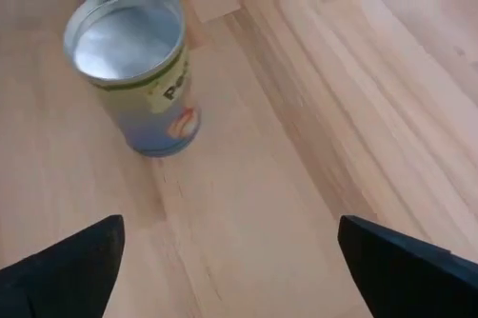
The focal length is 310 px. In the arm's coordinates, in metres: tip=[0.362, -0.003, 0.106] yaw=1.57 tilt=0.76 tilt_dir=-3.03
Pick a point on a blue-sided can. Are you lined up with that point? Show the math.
Blue-sided can: pixel (126, 33)
Going straight down, the gripper lands at: (239, 262)
Gap right in the image ≈ -0.059 m
Gap up in the image ≈ 0.114 m
Image right, in the arm's axes = (cos(yaw), sin(yaw)) = (cos(1.57), sin(1.57)) = (0.001, 1.000)
Image up, in the arm's axes = (-sin(yaw), cos(yaw)) = (-1.000, 0.001)
Move = gap right × image right + gap up × image up = -0.059 × (0.001, 1.000) + 0.114 × (-1.000, 0.001) = (-0.114, -0.059) m
New position = tip + move = (0.362, -0.003) + (-0.114, -0.059) = (0.248, -0.062) m
Length of the move = √((-0.114)² + (-0.059)²) = 0.128 m
Lined up (within 0.02 m)? 0.128 ≥ 0.02, so no
